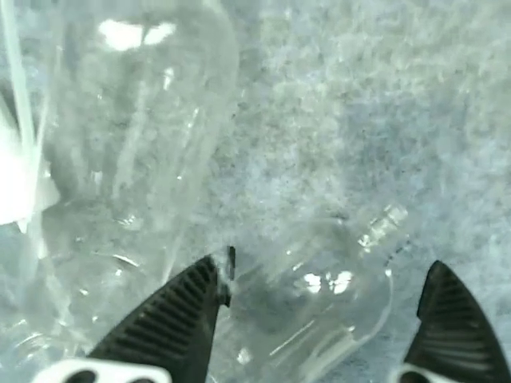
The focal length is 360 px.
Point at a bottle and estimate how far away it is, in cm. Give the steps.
Location: (314, 299)
Opposite edges: (236, 282), (389, 309)
Size in the image = √((389 − 236)² + (309 − 282)²) = 155 px
Real size ≈ 6.1 cm
Distance from the camera = focal length × real size / size in the image = 360 × 6.1 / 155 = 14.2 cm
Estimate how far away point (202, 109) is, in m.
0.113
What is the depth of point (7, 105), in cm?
11.2
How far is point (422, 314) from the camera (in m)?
0.094
